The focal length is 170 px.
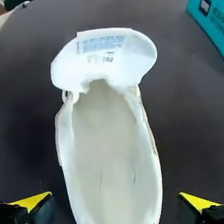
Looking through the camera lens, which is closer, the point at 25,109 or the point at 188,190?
the point at 188,190

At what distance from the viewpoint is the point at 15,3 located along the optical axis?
1.158 meters

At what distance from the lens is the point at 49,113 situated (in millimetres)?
277

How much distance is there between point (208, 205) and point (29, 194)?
0.231 metres

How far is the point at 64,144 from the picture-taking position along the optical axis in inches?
5.44

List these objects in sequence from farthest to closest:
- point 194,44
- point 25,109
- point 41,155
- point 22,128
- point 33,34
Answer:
point 33,34
point 194,44
point 25,109
point 22,128
point 41,155

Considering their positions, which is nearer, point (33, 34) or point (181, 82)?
point (181, 82)

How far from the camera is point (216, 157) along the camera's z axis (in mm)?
227

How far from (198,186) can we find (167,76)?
0.202 meters

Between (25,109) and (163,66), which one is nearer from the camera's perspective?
(25,109)

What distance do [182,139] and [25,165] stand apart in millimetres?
244

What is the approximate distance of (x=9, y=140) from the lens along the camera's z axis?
25.4cm

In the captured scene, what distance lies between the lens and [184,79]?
307 mm

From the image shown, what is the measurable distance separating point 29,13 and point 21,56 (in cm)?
28.0

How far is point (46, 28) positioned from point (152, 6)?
1.105 ft

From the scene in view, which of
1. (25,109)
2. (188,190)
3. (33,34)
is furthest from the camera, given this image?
(33,34)

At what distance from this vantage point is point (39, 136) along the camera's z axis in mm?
255

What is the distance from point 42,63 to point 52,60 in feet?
0.075

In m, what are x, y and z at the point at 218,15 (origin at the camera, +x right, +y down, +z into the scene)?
(0.261, -0.252, 0.323)

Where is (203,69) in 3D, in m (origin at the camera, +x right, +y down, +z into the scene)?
(0.191, -0.094, 0.322)

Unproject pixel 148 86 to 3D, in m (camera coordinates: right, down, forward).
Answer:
(0.064, -0.046, 0.298)

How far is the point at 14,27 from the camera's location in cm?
46.3

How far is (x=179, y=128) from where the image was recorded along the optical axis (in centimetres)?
25.4
